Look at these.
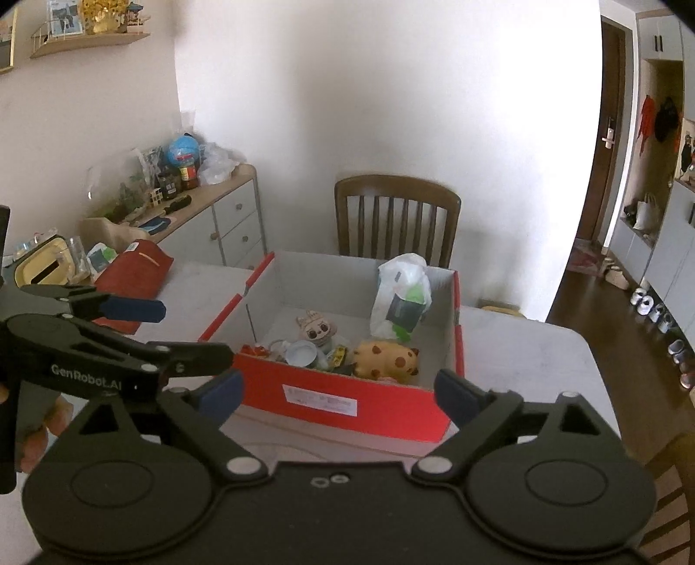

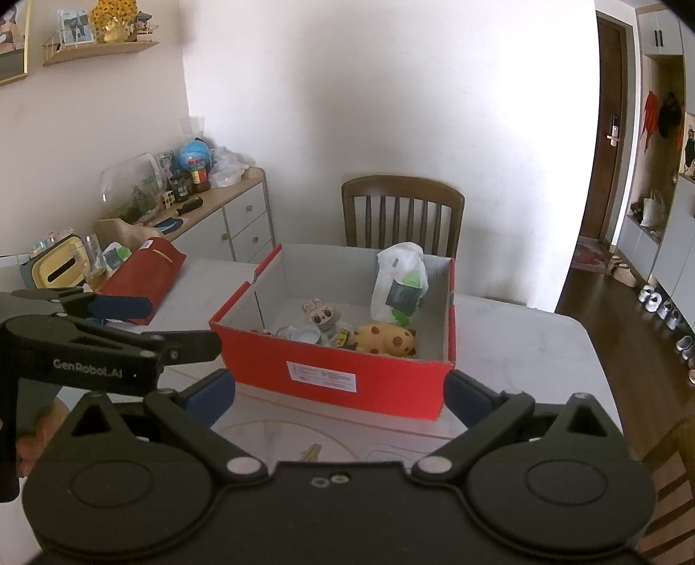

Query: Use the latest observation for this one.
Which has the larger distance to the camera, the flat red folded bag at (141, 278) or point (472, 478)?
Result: The flat red folded bag at (141, 278) sits farther back.
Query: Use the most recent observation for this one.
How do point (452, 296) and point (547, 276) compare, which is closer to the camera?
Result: Point (452, 296), I think.
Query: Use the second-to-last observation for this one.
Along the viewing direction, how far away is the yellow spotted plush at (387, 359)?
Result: It's about 353 mm away.
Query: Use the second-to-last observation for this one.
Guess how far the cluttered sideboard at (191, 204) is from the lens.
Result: Roughly 940 mm from the viewpoint.
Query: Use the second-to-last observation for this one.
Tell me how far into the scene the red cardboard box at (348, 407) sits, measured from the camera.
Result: That's 318 mm.
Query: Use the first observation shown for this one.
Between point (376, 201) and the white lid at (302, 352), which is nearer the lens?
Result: Closer: the white lid at (302, 352)
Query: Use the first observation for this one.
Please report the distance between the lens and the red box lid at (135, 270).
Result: Roughly 565 mm.
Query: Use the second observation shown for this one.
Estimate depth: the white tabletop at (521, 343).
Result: Around 442 mm.
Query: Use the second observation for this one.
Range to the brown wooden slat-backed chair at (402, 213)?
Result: The brown wooden slat-backed chair at (402, 213) sits about 1178 mm away.
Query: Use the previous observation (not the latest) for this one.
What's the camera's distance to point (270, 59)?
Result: Close to 910 mm.
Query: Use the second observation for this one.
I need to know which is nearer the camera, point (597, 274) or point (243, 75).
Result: Point (243, 75), it seems.
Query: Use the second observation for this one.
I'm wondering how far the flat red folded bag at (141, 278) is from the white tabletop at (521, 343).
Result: Looks like 720 mm.
